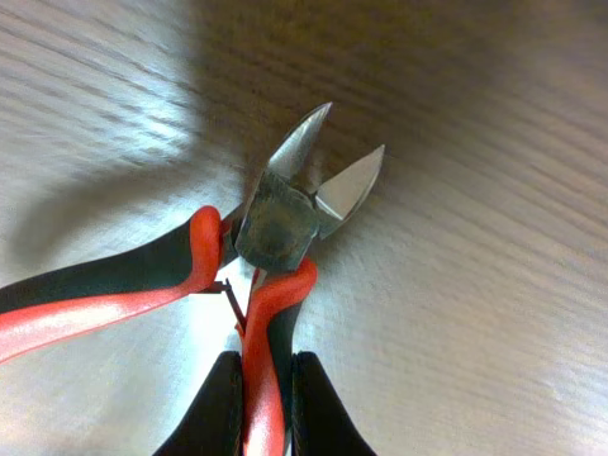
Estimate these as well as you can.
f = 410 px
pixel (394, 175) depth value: 0.094 m
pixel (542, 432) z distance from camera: 0.149 m
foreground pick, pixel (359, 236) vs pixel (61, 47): pixel (61, 47)
